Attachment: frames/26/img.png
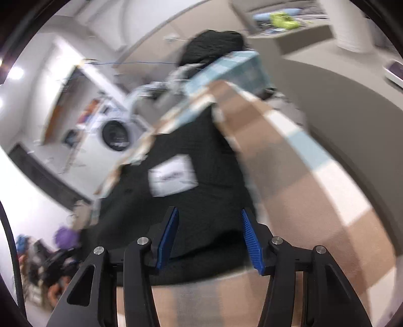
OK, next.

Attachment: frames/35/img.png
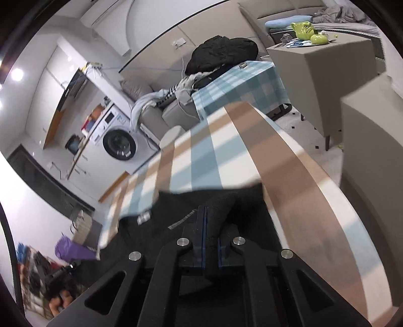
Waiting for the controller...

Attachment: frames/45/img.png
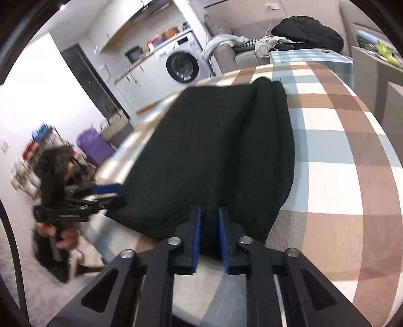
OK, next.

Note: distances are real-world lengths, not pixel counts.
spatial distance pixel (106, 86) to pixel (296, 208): 322 cm
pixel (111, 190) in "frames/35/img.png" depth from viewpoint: 234 cm
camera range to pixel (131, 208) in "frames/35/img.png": 46 cm
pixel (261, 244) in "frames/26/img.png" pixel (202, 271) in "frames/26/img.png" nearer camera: pixel (261, 244) in "frames/26/img.png"
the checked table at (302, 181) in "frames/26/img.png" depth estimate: 14 cm
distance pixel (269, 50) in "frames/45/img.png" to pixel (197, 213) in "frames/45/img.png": 167 cm
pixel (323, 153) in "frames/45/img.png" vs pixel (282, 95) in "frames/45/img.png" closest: pixel (323, 153) in "frames/45/img.png"
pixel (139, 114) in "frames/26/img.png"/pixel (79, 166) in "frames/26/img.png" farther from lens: pixel (79, 166) in "frames/26/img.png"
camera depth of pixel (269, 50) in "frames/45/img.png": 105 cm
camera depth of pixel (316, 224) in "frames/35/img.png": 14 cm
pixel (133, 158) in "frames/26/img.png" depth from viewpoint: 55 cm
